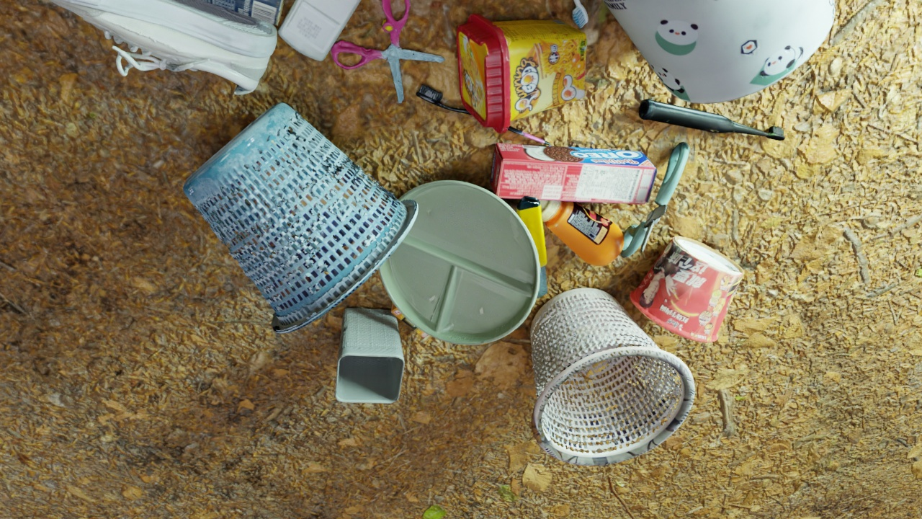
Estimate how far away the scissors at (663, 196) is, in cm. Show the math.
Edge pixels: (687, 143), (624, 257)
True size across the line of sight: about 17.5 cm
Apparent size = sqrt((687 - 624)^2 + (257 - 143)^2) = 130 px
Focal length: about 660 px
Depth = focal length * true size / apparent size = 660 * 17.5 / 130 = 88.8 cm
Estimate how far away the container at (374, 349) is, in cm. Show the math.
Edge pixels: (370, 308), (370, 402)
True size across the line of sight: about 13.5 cm
Apparent size = 402 - 308 = 94 px
Depth = focal length * true size / apparent size = 660 * 13.5 / 94 = 94.8 cm
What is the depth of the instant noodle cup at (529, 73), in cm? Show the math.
Edge pixels: (459, 73), (585, 73)
True size across the line of sight: about 14.3 cm
Apparent size = 585 - 459 = 126 px
Depth = focal length * true size / apparent size = 660 * 14.3 / 126 = 74.9 cm
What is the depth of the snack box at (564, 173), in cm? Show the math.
Edge pixels: (492, 170), (654, 179)
True size across the line of sight: about 21.1 cm
Apparent size = sqrt((654 - 492)^2 + (179 - 170)^2) = 162 px
Depth = focal length * true size / apparent size = 660 * 21.1 / 162 = 86.0 cm
